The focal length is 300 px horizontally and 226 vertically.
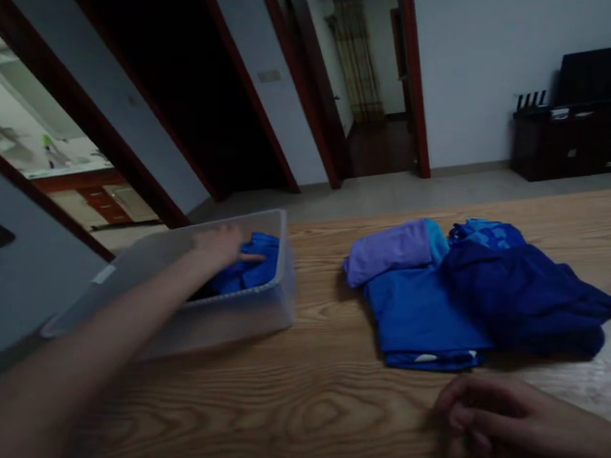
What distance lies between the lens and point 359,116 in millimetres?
5491

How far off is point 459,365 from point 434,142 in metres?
2.538

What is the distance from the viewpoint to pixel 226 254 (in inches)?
19.23

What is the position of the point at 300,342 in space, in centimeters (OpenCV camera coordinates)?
(-0.3, 22.3, 45.5)

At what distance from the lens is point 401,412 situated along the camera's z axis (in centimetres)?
32.1

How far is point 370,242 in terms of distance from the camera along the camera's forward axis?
21.19 inches

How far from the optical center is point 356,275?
1.629ft

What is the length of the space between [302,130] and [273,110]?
0.296 metres

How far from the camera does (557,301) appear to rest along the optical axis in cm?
30.1

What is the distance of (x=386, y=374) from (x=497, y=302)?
7.31 inches

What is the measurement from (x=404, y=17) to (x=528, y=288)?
98.65 inches

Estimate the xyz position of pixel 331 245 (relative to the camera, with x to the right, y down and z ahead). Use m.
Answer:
(0.065, 0.051, 0.696)

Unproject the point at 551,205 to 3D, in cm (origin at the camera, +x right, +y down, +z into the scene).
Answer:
(59.7, -7.6, 61.6)

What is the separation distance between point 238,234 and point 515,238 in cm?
50.0

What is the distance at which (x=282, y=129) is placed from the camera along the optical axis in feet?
8.500

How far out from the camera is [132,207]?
3.390m

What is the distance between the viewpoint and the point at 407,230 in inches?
19.39
